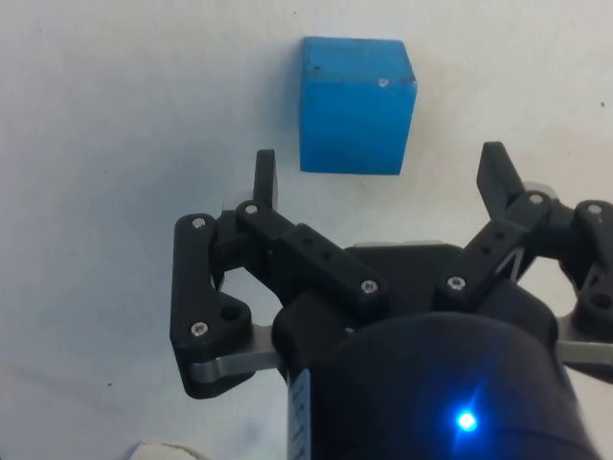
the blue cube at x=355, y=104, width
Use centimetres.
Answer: 5.2 centimetres.
